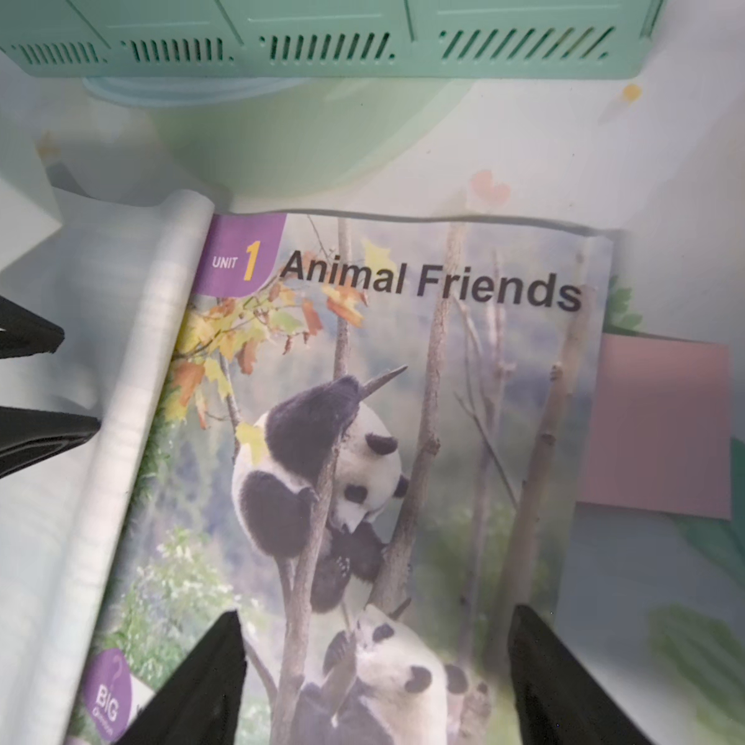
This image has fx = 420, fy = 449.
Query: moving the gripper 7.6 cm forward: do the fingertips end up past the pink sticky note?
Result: Yes
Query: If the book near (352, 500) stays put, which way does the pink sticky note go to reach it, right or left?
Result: Left
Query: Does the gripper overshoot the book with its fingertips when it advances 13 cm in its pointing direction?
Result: Yes
